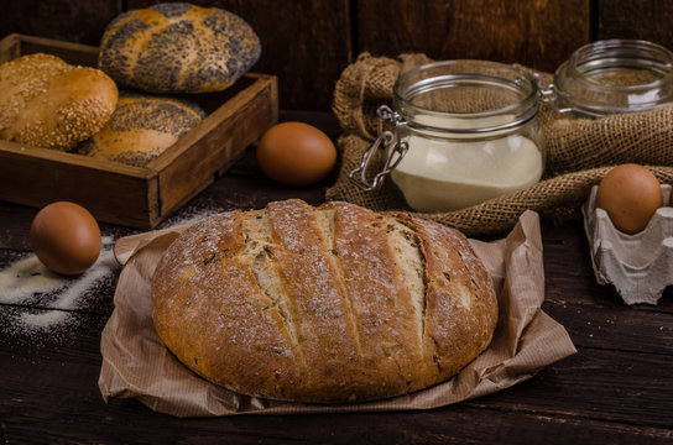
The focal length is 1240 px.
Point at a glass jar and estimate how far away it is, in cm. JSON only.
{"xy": [459, 135], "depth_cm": 85.4}
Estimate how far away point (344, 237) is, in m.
0.731
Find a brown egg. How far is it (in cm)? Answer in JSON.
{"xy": [296, 153], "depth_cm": 92.6}
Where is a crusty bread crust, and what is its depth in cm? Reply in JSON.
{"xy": [323, 303], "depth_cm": 69.5}
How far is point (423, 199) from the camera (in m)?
0.875
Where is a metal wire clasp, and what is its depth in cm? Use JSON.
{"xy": [390, 147], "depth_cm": 90.1}
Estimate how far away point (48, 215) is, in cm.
80.3
